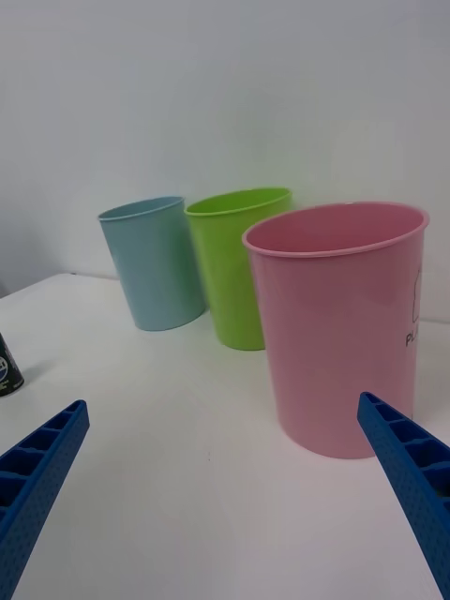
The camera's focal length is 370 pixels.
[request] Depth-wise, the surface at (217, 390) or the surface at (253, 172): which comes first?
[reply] surface at (217, 390)
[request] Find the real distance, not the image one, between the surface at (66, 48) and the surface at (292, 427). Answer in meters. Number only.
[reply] 0.748
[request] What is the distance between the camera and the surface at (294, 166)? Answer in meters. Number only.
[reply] 0.531
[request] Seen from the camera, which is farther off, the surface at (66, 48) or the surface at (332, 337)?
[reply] surface at (66, 48)
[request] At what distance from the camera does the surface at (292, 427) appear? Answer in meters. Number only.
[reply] 0.383
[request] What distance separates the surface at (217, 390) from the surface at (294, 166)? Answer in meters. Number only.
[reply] 0.336
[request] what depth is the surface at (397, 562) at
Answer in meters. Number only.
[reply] 0.273
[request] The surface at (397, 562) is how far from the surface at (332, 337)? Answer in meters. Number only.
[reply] 0.174
